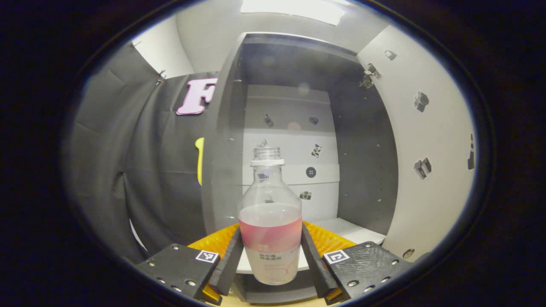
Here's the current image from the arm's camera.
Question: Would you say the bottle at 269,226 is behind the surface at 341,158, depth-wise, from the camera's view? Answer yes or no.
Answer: No.

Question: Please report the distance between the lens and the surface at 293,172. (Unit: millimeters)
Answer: 482 millimeters.

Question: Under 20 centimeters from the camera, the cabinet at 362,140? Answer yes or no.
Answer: No.

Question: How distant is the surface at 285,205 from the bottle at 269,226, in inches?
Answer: 0.9 inches.

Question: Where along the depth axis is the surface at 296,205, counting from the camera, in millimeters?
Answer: 107 millimeters.

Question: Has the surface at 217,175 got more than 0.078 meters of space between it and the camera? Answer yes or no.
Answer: Yes.

